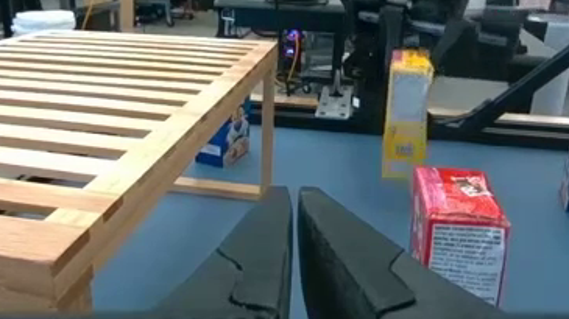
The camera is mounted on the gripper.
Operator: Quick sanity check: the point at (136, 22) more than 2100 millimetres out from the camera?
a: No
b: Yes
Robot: b
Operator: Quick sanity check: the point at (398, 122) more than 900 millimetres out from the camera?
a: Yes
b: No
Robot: b
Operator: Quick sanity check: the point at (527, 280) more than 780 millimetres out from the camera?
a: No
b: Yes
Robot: a
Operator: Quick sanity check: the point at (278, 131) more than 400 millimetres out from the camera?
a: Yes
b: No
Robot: a
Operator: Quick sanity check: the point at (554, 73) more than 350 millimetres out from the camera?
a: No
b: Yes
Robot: b
